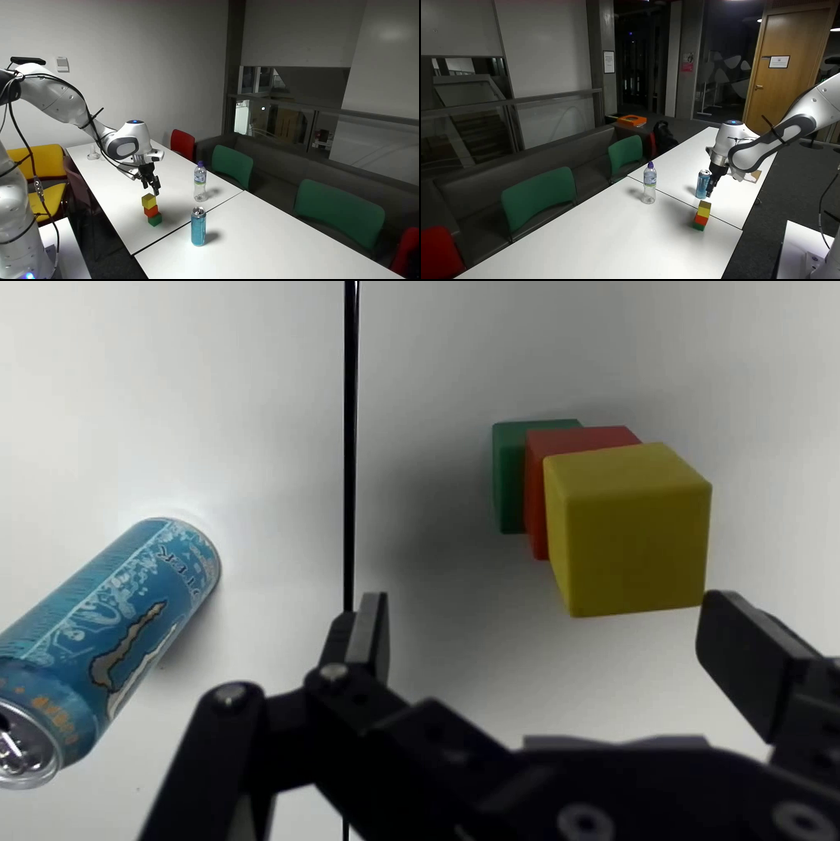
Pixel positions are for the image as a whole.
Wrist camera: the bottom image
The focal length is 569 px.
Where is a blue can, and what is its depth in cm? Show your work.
Pixel: (87, 641)
Opposite edges: (34, 606), (128, 700)
Size in the image = sqrt((128 - 34)^2 + (700 - 606)^2) = 133 px
Physical size ≈ 6.3 cm
Distance = focal length * physical size / size in the image = 569 * 6.3 / 133 = 27.0 cm
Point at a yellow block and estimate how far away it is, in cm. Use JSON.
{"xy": [630, 532], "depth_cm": 19.8}
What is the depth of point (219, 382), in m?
0.331
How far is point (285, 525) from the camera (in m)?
0.371
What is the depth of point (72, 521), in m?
0.378
